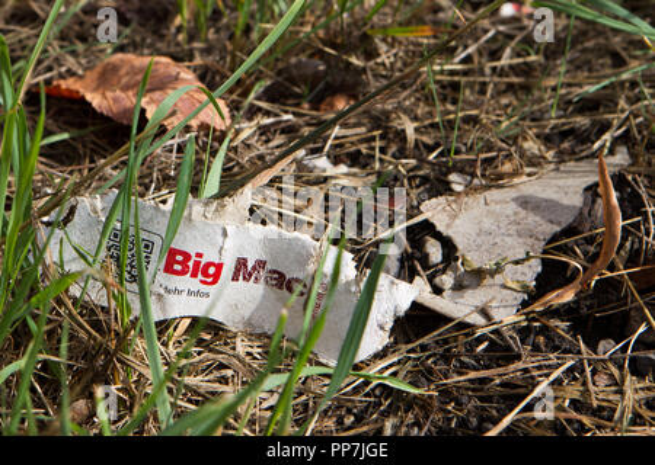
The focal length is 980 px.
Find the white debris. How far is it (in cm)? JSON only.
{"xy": [507, 234], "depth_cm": 33.8}
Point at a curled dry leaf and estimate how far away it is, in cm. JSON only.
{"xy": [127, 83], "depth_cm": 37.0}
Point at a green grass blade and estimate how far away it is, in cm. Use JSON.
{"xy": [179, 198], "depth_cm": 27.6}
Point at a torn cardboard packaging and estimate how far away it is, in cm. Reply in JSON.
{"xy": [232, 272], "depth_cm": 31.0}
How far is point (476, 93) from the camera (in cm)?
40.1
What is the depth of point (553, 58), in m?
0.418
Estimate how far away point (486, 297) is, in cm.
32.2
